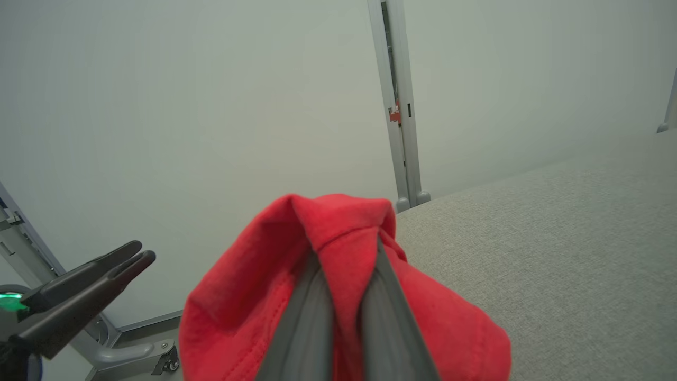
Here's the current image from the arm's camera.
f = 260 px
sensor-to-spot at x=162, y=369 distance: 64 centimeters
depth at the spot at x=505, y=154: 78 centimeters
measured depth of the spot at x=73, y=257: 66 centimeters
spatial distance the spot at x=548, y=59 to the spot at x=485, y=80: 20 centimeters
camera depth of the spot at x=485, y=80: 69 centimeters
